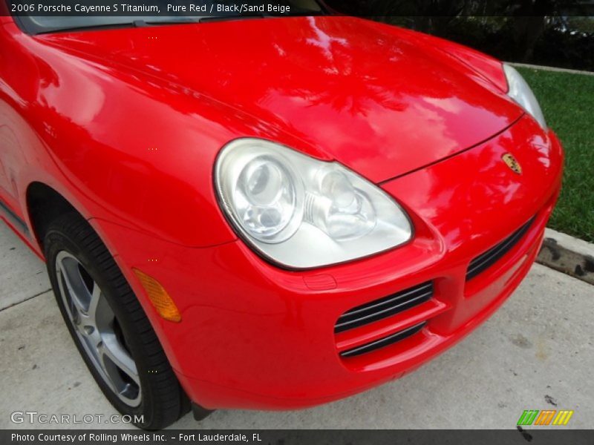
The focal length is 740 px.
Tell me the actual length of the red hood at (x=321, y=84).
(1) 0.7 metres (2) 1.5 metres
2
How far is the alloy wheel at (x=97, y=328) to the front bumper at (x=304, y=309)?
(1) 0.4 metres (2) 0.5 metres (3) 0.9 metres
3
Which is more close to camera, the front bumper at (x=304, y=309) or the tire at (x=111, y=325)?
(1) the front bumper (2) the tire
1
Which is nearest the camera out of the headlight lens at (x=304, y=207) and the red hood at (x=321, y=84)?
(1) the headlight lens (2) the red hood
1
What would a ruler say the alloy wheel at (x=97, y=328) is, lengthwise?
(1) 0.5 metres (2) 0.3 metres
1
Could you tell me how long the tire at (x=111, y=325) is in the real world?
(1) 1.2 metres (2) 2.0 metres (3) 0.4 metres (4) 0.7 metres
4
